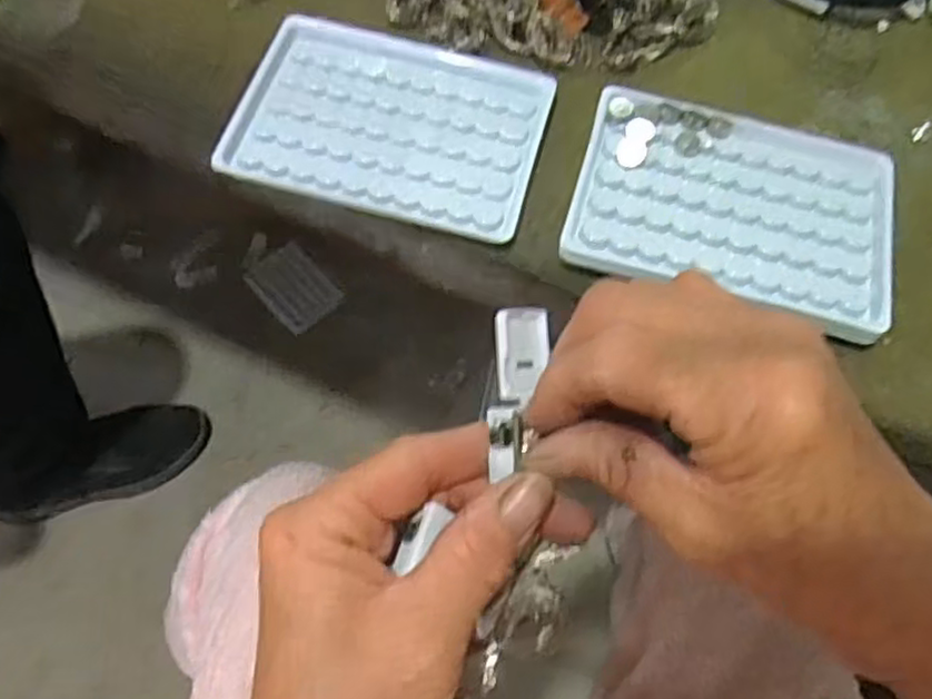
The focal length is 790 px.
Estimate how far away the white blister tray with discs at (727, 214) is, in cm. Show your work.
Edge pixels: (580, 168), (893, 255)
Physical size ≈ 13.6 cm
Apparent size = sqrt((893 - 580)^2 + (255 - 168)^2) = 325 px
Depth = focal length * physical size / apparent size = 790 * 13.6 / 325 = 33.1 cm
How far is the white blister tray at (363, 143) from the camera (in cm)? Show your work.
Edge pixels: (245, 89), (534, 163)
Physical size ≈ 13.3 cm
Apparent size = sqrt((534 - 245)^2 + (163 - 89)^2) = 298 px
Depth = focal length * physical size / apparent size = 790 * 13.3 / 298 = 35.3 cm
